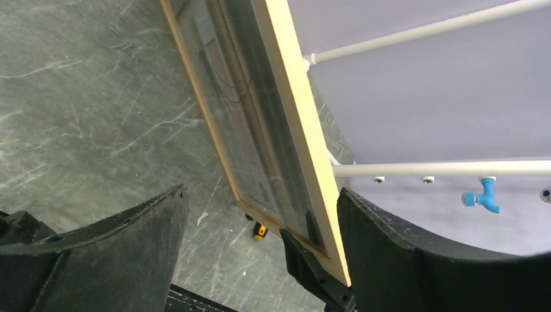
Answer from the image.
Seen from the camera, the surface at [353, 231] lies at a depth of 11.9 cm.
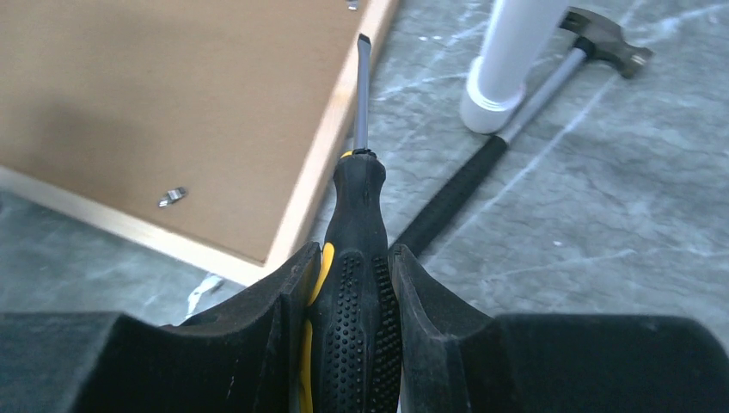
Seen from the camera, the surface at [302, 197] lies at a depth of 25.0 cm.
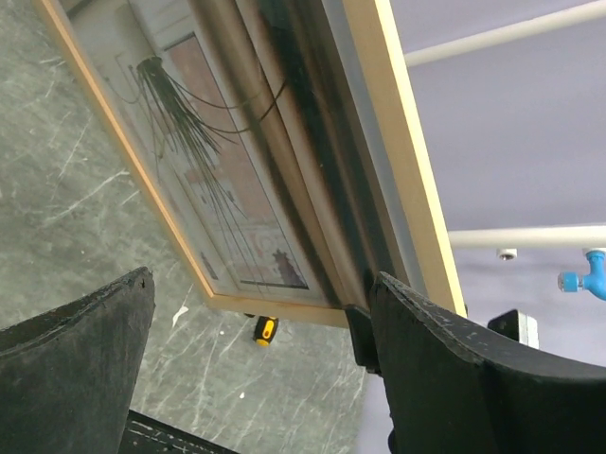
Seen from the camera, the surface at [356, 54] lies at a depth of 25.5 cm.
